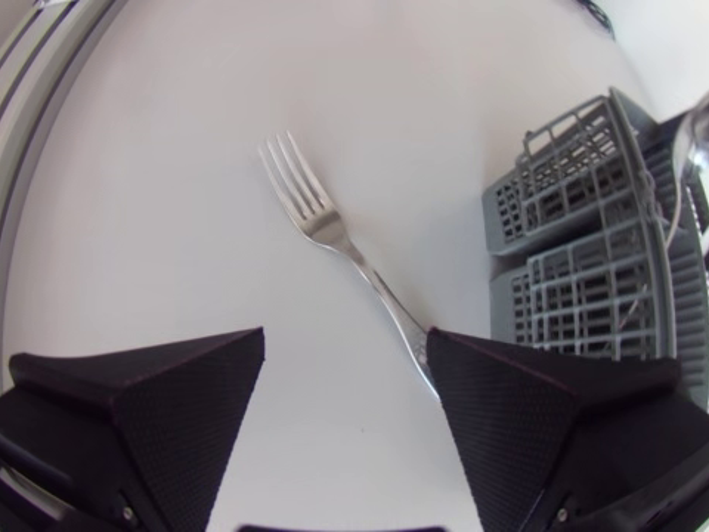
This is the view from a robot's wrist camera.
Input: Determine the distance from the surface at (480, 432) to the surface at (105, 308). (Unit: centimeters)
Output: ~17.0 centimetres.
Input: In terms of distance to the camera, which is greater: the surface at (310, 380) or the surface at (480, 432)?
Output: The surface at (310, 380).
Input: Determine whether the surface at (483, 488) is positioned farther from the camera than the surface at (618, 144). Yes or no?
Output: No.
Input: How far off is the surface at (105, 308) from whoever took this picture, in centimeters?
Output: ~13.5 centimetres.
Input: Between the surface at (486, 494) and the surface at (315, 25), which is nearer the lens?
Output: The surface at (486, 494).
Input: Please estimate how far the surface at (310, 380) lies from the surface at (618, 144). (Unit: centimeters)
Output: ~18.2 centimetres.
